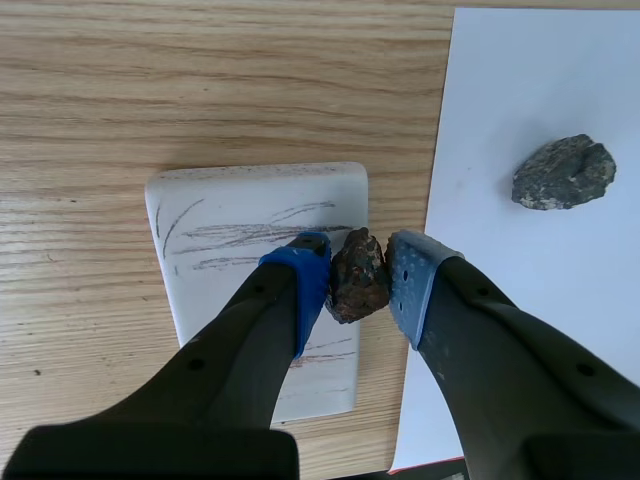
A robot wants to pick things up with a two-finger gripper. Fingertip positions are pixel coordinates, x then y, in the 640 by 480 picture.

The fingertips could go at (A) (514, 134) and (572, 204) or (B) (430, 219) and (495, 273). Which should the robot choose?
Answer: A

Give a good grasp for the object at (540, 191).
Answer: [[466, 244], [635, 84]]

